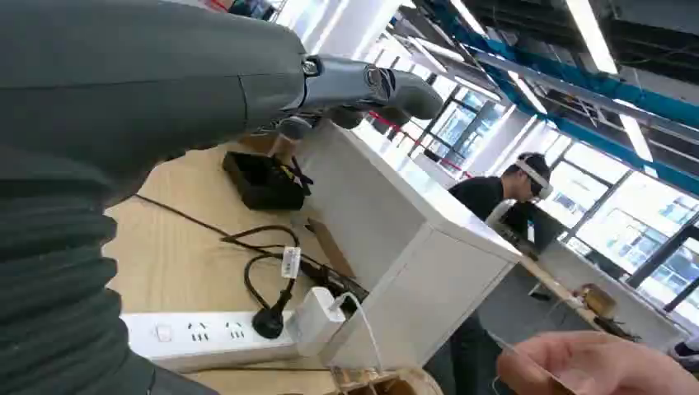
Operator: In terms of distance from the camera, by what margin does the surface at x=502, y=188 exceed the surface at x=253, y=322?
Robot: 1.505 m
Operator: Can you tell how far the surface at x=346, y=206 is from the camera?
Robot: 0.795 m
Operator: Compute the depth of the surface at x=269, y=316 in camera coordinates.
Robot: 0.401 m
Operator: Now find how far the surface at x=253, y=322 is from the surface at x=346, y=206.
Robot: 0.424 m
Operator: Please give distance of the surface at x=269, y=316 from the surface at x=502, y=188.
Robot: 1.770 m
